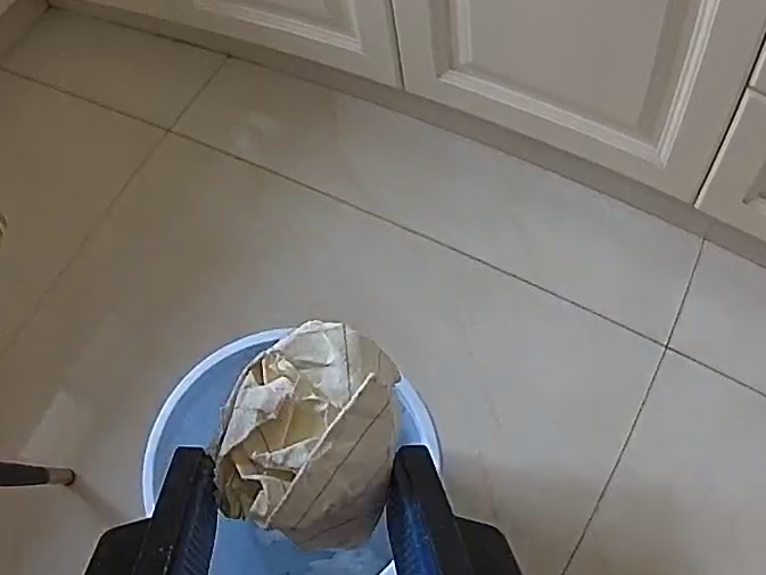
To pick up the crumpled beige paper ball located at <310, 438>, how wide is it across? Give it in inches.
approx. 1.2 inches
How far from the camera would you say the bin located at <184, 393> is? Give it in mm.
approx. 600 millimeters
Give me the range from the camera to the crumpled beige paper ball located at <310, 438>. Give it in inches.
approx. 4.4 inches
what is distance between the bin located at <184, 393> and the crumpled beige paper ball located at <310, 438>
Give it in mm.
approx. 501 millimeters
